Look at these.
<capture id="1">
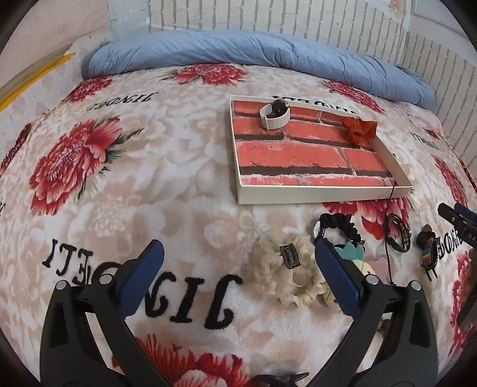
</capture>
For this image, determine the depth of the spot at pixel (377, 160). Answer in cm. The spot at pixel (377, 160) sits 31.0 cm from the camera.
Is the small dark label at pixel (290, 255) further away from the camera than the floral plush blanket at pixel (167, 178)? no
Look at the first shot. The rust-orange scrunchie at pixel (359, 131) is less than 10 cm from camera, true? no
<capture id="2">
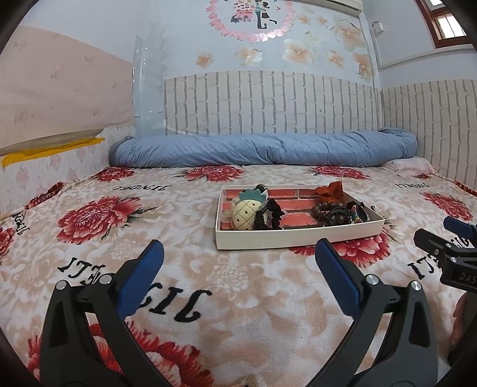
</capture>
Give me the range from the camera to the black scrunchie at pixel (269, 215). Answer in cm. Relative to the camera, the black scrunchie at pixel (269, 215) sits at a depth of 32.3 cm.
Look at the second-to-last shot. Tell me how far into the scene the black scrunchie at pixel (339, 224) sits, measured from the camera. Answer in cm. The black scrunchie at pixel (339, 224) lies at roughly 20.2 cm from the camera.
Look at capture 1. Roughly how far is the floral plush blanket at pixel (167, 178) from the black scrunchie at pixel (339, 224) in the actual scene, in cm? The vector from the floral plush blanket at pixel (167, 178) to the black scrunchie at pixel (339, 224) has a length of 23.1 cm.
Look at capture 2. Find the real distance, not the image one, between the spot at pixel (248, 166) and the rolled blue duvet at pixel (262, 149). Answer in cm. Between the spot at pixel (248, 166) and the rolled blue duvet at pixel (262, 149), the distance is 11.2 cm.
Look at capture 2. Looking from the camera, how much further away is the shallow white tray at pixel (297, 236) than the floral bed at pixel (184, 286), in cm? Along the viewing axis, the shallow white tray at pixel (297, 236) lies beyond the floral bed at pixel (184, 286) by 6.6 cm.
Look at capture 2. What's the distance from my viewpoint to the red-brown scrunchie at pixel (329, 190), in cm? Measured from the camera, the red-brown scrunchie at pixel (329, 190) is 41.4 cm away.
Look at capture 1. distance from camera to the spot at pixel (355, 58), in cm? The spot at pixel (355, 58) lies at roughly 61.6 cm from the camera.
